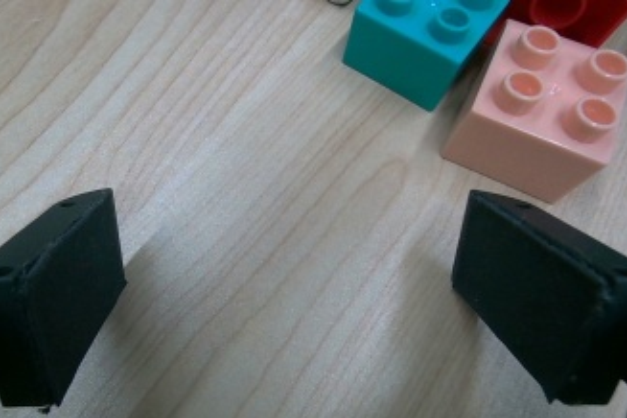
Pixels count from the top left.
Find the depth of the pink brick at [541, 110]. Answer in cm. Return JSON.
=> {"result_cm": 10.0}
The pink brick at [541, 110] less wide than 1 centimetre? Return JSON.
=> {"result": false}
